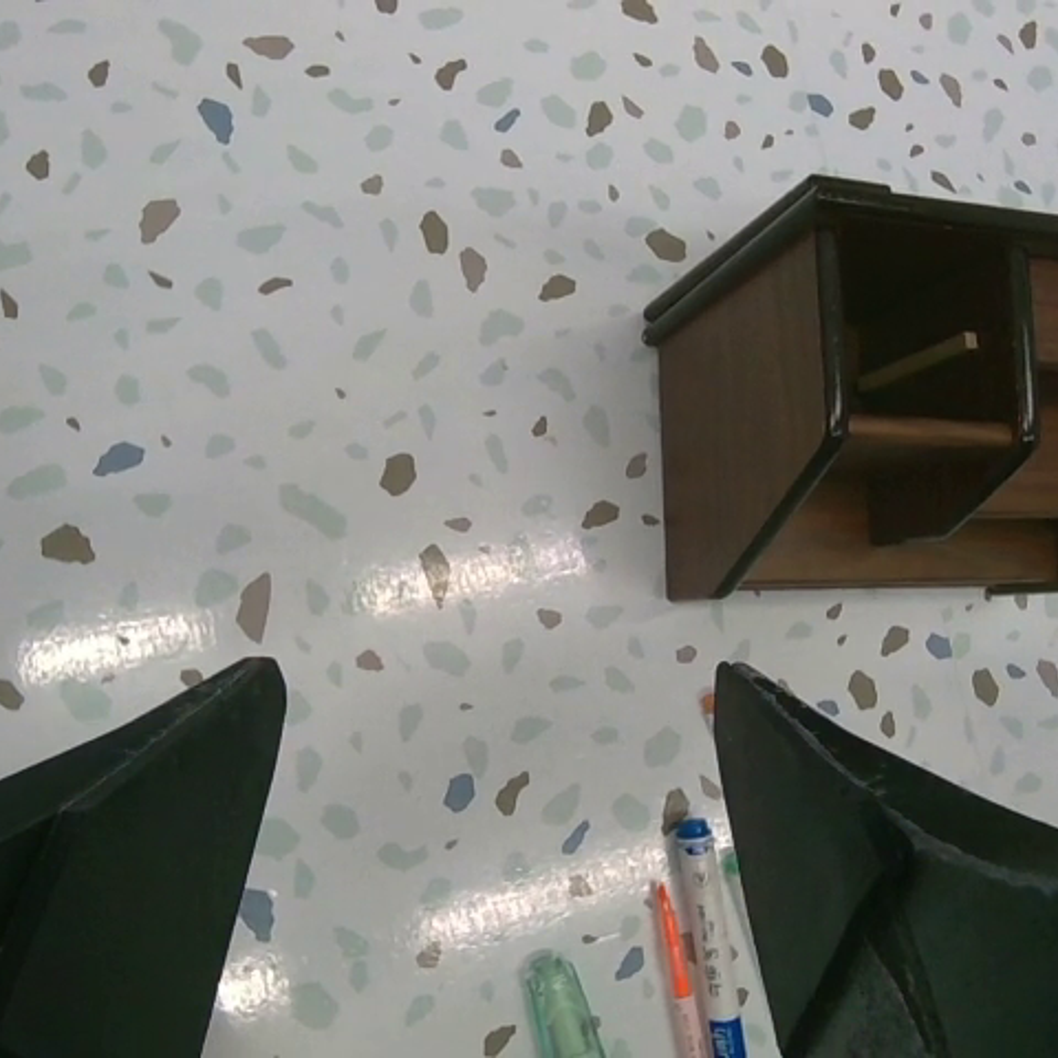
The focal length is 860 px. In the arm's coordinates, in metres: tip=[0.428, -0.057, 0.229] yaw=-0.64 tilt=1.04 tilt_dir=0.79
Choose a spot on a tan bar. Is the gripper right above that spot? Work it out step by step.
Tan bar: at (918, 360)
Where the gripper would land: (395, 688)
Offset right in the image ≈ 0.190 m
Offset up in the image ≈ 0.124 m
Image right, in the arm's axes = (cos(yaw), sin(yaw)) = (cos(-0.64), sin(-0.64)) = (0.802, -0.597)
Image up, in the arm's axes = (-sin(yaw), cos(yaw)) = (0.597, 0.802)
Move = offset right · image right + offset up · image up = 0.190 · (0.802, -0.597) + 0.124 · (0.597, 0.802) = (0.226, -0.014) m
Target = tip + move = (0.428, -0.057) + (0.226, -0.014) = (0.654, -0.071) m
Length of the move = √(0.226² + (-0.014)²) = 0.226 m
Lined up (within 0.02 m)? 0.226 ≥ 0.02, so no
